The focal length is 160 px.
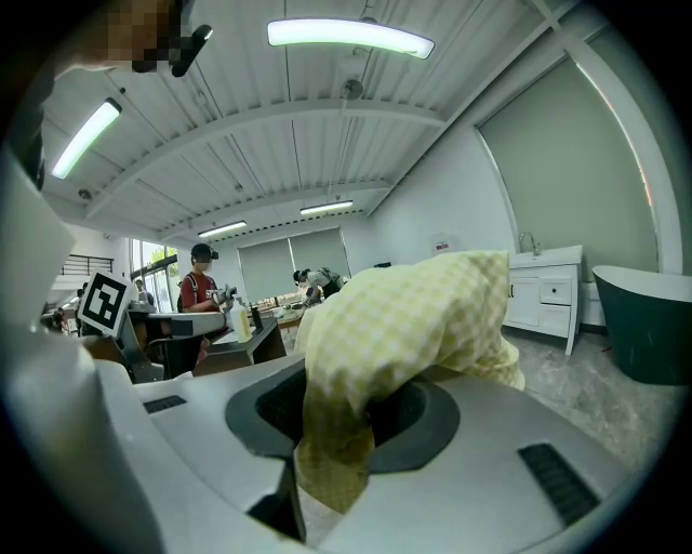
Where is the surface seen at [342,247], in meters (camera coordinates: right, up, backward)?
(-0.150, 0.860, -5.092)

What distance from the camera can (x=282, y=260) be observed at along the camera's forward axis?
4836 millimetres

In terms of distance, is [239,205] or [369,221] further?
[369,221]

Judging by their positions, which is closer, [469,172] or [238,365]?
[238,365]

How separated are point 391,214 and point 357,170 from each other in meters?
1.502

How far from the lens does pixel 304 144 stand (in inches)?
73.24

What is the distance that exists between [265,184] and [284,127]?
4.140 feet

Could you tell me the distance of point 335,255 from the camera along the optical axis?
5077 millimetres

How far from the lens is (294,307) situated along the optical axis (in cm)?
449.5

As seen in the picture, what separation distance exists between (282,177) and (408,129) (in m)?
2.159

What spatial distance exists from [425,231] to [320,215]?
308.2 cm

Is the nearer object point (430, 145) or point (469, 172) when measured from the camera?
point (469, 172)

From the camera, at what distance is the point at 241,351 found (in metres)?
0.792

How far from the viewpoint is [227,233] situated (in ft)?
13.243

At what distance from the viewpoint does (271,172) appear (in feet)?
7.420

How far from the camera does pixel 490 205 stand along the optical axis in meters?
1.560

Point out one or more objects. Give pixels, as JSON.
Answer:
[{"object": "garment", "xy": [402, 313]}]

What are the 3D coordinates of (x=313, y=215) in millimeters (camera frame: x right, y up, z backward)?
(-990, 1714, -4568)
